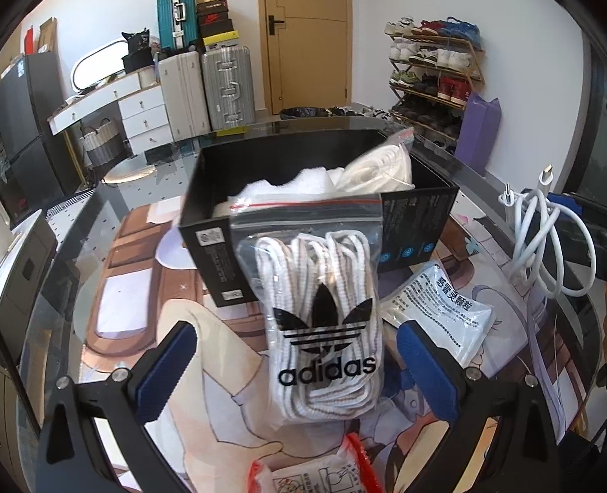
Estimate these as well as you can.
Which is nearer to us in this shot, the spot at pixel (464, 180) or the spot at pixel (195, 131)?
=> the spot at pixel (464, 180)
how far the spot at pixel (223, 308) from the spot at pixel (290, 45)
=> 242.8 cm
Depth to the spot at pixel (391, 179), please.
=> 14.2 cm
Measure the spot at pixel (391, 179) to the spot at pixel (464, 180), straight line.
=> 26.8 cm
